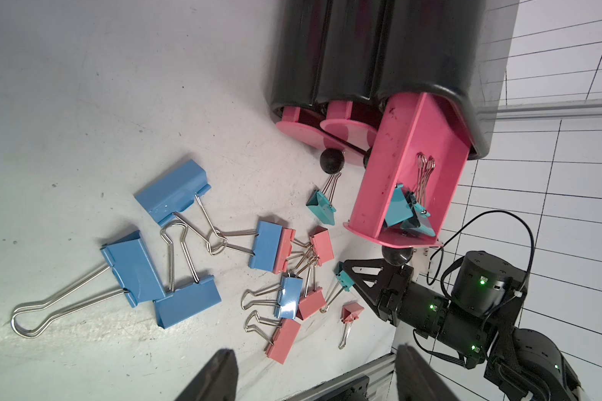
* **L/R offset to the clip at (127, 254) (millimeters; positive means right):** -131
* **tool tip to the clip at (127, 254) along axis (millimeters):** 91
